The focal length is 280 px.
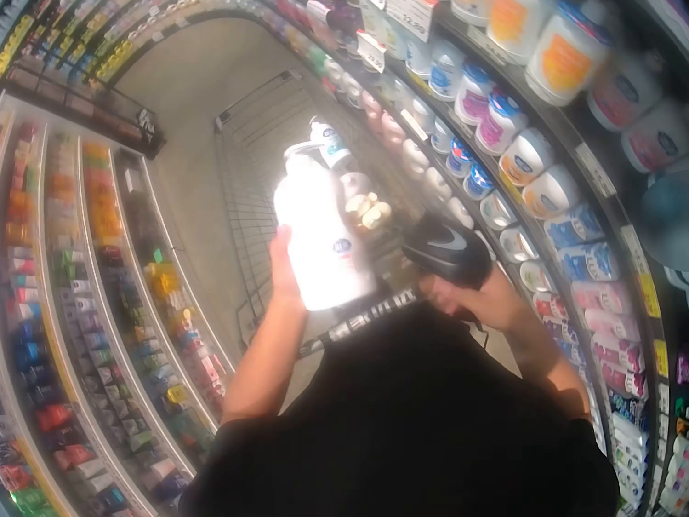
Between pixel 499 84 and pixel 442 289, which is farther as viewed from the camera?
pixel 499 84

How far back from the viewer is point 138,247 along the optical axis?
4.143 ft

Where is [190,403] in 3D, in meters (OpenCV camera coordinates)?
(-0.694, 0.654, 1.016)

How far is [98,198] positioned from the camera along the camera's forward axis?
3.554 feet

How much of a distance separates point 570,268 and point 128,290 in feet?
5.392

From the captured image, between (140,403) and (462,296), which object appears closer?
(462,296)

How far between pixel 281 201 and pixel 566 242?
0.634m

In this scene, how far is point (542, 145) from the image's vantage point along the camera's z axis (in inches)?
17.26

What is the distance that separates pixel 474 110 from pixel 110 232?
64.24 inches

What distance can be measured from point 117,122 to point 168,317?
1.411 metres

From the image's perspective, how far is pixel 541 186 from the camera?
495 mm

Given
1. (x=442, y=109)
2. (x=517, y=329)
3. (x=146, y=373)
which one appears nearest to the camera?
(x=517, y=329)

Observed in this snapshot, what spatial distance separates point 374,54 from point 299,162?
0.628 metres

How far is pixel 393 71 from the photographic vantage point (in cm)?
71.6

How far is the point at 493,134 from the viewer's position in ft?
1.757

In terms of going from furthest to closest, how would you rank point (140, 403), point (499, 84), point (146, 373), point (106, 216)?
point (106, 216) → point (146, 373) → point (140, 403) → point (499, 84)

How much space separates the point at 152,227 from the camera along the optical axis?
1.415 metres

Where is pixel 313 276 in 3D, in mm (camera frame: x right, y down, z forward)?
(-39, 22, 348)

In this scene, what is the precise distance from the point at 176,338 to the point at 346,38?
1.559 m

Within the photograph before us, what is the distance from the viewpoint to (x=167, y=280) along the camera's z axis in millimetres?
1338

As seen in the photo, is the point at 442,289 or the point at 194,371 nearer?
the point at 442,289

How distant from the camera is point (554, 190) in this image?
1.492 feet

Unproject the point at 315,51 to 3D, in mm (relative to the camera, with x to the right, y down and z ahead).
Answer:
(-145, -1087, 1190)
